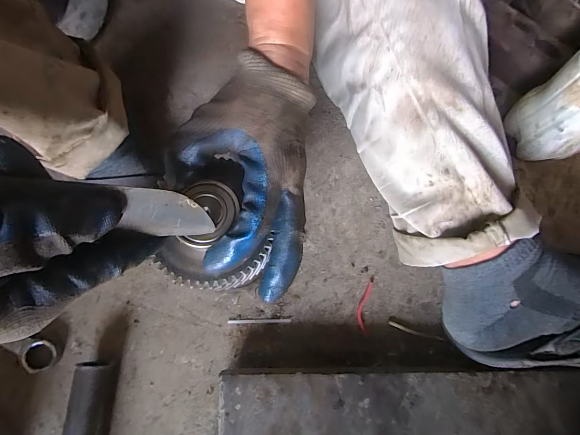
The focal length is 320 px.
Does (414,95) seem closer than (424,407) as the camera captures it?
Yes

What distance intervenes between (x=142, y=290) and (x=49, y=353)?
106 mm

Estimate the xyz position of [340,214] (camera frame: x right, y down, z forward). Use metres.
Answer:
(0.063, -0.004, 0.395)

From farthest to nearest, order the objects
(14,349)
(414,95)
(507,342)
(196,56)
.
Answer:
(196,56), (14,349), (507,342), (414,95)

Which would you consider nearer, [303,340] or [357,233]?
[303,340]

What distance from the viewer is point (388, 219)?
393mm

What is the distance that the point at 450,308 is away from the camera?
310 mm

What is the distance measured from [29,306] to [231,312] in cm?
22.9

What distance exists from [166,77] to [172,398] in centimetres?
40.1

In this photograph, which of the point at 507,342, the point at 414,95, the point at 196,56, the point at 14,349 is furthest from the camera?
the point at 196,56

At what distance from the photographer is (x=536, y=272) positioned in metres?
0.273

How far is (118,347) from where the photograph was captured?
343 millimetres

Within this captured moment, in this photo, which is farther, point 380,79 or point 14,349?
point 14,349

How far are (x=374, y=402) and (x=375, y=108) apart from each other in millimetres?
278

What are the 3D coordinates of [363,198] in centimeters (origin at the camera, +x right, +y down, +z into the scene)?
(9.3, -2.4, 40.1)

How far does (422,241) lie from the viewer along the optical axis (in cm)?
30.1

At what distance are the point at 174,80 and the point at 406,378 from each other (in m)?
0.459

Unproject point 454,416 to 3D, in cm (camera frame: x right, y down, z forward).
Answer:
(15.8, 19.1, 30.4)

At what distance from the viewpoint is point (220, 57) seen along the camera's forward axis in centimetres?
45.6

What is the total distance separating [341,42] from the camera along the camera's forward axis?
0.936 ft

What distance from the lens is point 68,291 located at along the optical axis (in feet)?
0.517

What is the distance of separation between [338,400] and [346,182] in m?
0.245

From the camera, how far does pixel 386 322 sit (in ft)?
1.181
